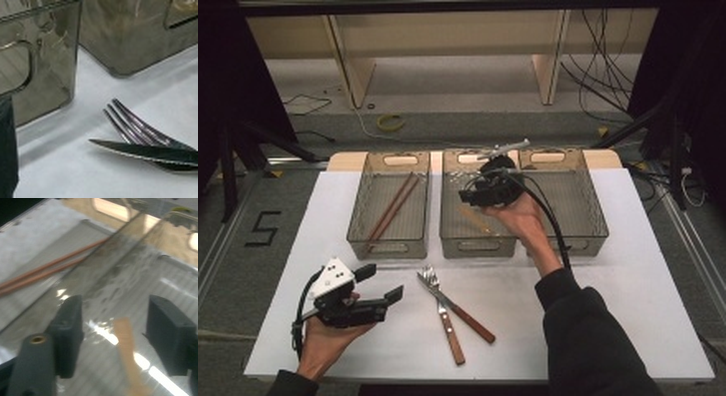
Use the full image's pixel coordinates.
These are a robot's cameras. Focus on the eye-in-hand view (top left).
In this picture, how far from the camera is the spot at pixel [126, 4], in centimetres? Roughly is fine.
22 centimetres
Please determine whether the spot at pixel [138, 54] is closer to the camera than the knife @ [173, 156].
nope
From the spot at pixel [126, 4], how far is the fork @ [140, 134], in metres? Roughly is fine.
0.08 metres
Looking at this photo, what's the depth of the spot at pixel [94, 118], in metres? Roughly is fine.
0.23 metres
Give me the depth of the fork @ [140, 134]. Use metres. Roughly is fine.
0.22 metres
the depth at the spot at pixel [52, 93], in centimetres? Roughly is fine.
22 centimetres
